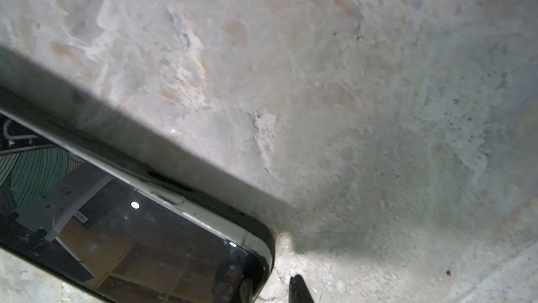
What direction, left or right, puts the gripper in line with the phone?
left
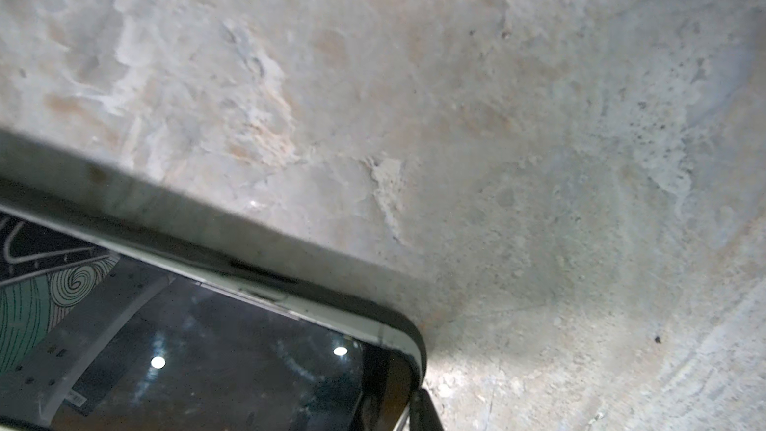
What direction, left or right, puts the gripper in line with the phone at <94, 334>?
left
